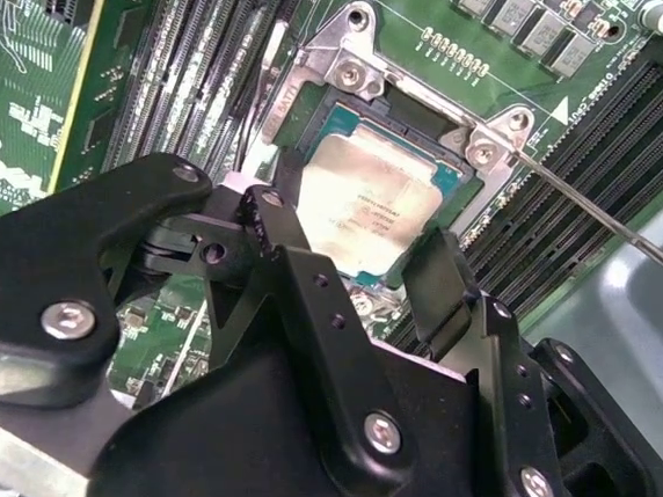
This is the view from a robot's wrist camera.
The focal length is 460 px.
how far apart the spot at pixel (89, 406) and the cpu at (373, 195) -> Somewhere around 0.101 meters.
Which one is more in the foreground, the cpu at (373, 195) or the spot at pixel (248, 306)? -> Should be the spot at pixel (248, 306).
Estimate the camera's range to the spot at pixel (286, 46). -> Close to 0.126 meters.
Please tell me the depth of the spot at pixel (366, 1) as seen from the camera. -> 0.120 meters or so.
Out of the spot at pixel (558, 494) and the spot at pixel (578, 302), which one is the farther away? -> The spot at pixel (578, 302), by depth.
